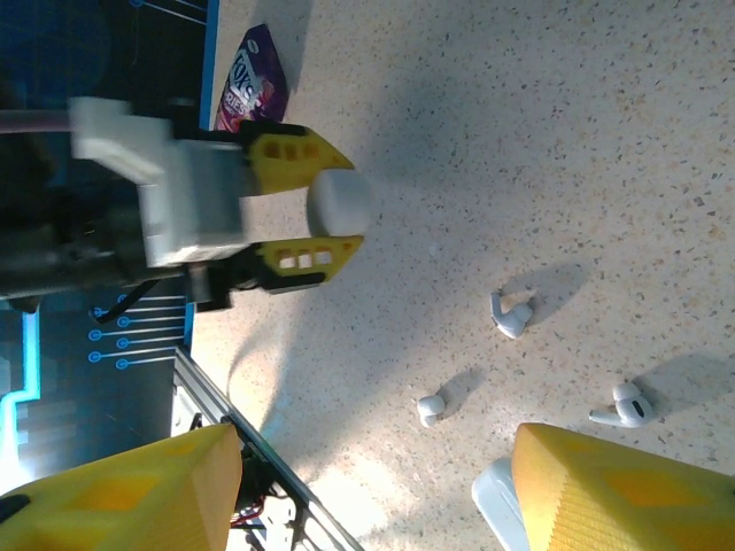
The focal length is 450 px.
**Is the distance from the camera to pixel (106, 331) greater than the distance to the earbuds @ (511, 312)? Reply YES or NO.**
YES

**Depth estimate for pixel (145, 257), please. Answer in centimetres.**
21.7 centimetres.

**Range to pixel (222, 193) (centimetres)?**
I'd say 16.8 centimetres.

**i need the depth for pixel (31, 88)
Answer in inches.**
Roughly 22.1 inches from the viewpoint.

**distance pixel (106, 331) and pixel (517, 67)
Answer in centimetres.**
They're about 68.7 centimetres apart.

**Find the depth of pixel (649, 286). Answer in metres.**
That's 0.228 metres.

